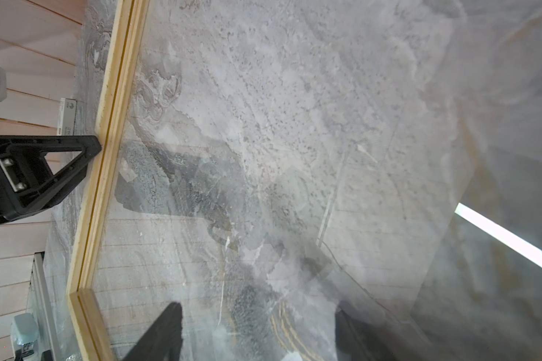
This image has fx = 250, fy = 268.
[request] Left/right offset of the small white box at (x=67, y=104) with respect to the end effector? Give it in cm.
[reply] left by 27.9 centimetres
[request] how much further forward from the fingertips to the small white box
Give it in cm.
[reply] 31.5 centimetres
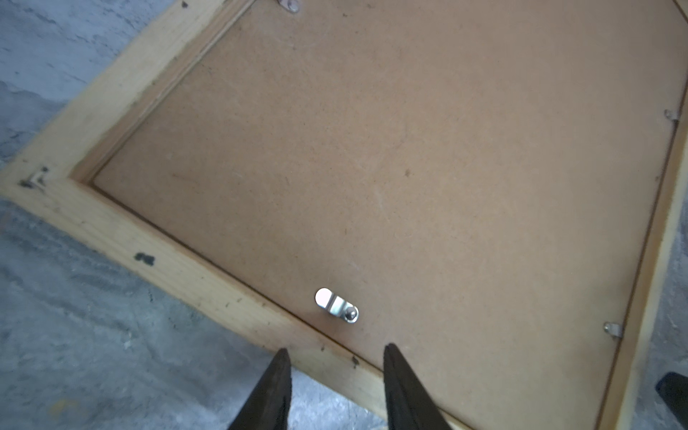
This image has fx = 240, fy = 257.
[request] Left/right offset of the brown back board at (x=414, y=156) with respect to the end effector? Give it in cm.
[reply] right by 4.5 centimetres
[request] how much further forward from the fingertips to the small oval metal clip at (x=328, y=300)
Give it in cm.
[reply] 2.4 centimetres
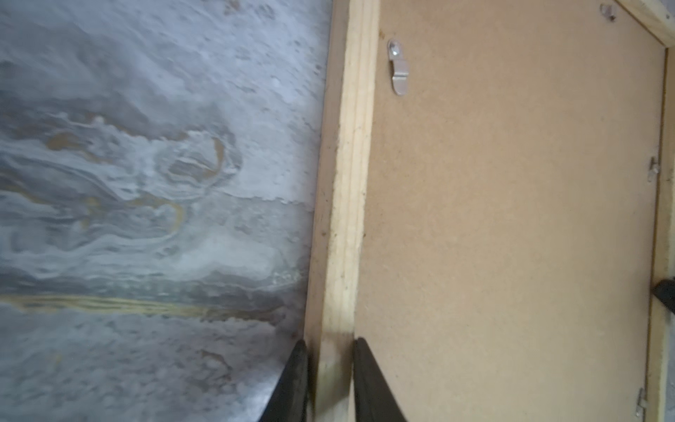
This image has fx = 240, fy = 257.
[request] Left/right offset of the metal clip at (x=399, y=65) with respect to the end effector? Give it in cm.
[reply] right by 3.6 centimetres
[request] how much further forward from the fingertips to the metal clip at (x=399, y=65)
Give it in cm.
[reply] 7.6 centimetres
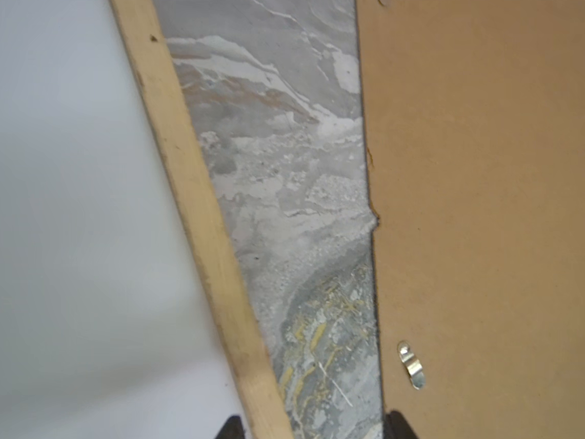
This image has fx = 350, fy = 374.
[request] Left/right offset of the small metal clip at (x=407, y=356) with respect to the end effector? Give it in cm.
[reply] right by 5.0 centimetres
[request] how much further forward from the fingertips to the brown board at (x=544, y=281)
Give it in cm.
[reply] 11.8 centimetres
